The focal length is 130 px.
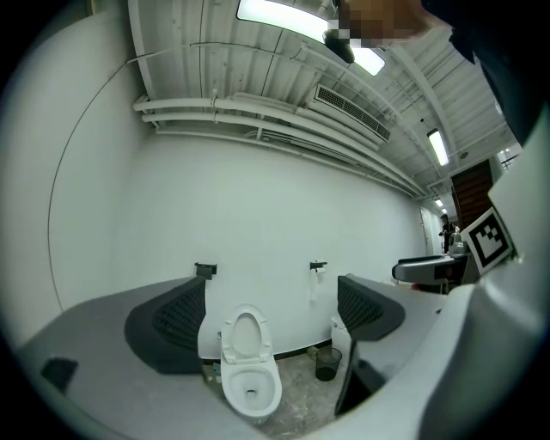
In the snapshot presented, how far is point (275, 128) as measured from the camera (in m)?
1.27

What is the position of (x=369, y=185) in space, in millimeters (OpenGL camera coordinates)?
(1862, 632, -2111)

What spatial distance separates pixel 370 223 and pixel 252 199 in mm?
1917

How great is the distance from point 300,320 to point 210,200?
1568 mm

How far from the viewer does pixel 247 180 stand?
4.543 ft

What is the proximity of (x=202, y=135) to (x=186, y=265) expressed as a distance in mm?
1475

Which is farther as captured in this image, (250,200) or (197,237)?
(250,200)

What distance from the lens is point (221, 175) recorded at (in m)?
1.31

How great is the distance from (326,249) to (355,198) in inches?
41.16

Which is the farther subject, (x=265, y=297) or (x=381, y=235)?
(x=381, y=235)

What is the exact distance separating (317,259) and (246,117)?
1.71m

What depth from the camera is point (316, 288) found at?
118.3 cm

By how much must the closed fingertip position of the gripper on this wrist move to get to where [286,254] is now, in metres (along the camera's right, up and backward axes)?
(0.127, -0.330, -1.188)

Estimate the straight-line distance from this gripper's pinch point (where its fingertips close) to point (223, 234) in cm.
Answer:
117.0

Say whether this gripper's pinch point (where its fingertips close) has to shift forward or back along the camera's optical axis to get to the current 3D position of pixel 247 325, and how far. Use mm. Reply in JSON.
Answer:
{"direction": "forward", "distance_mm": 666}

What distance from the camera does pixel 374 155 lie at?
152.0cm

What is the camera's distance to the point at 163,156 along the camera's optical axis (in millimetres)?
1164

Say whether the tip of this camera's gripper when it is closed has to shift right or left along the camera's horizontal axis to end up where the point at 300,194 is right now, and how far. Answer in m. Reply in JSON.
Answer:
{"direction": "right", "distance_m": 0.321}

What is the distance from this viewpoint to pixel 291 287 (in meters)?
1.22

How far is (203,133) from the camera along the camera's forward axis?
1289 mm

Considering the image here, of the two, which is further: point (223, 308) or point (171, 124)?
point (171, 124)

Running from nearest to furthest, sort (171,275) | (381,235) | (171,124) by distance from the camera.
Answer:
(171,275) < (171,124) < (381,235)

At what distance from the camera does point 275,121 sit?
1450mm

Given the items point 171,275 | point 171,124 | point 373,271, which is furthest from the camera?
point 373,271

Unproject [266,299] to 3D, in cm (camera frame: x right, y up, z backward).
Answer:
(-6.4, -78.9, -112.0)

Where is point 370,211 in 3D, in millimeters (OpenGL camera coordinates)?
(1668, 103, -1904)

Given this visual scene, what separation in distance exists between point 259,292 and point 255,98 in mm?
2058
